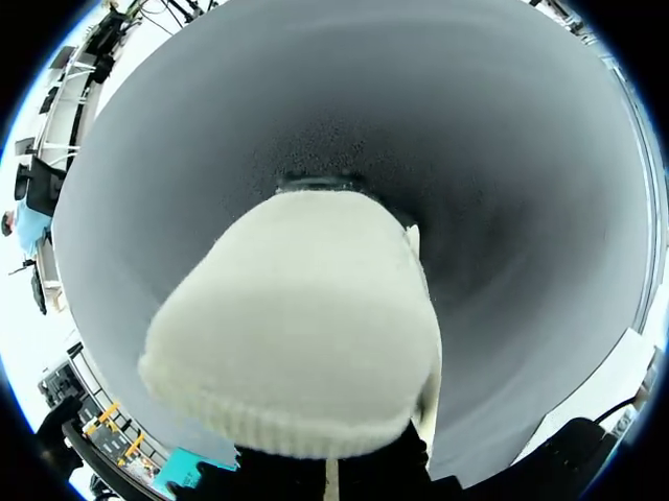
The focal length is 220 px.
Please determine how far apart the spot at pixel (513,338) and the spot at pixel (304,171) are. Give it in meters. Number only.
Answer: 0.211
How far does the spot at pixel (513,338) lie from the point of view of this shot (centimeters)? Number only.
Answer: 13.2
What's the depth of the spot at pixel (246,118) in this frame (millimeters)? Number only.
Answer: 120
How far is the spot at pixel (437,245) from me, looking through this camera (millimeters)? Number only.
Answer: 125
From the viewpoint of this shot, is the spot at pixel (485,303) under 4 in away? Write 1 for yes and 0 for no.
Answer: 0
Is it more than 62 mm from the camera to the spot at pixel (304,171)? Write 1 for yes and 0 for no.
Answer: 1
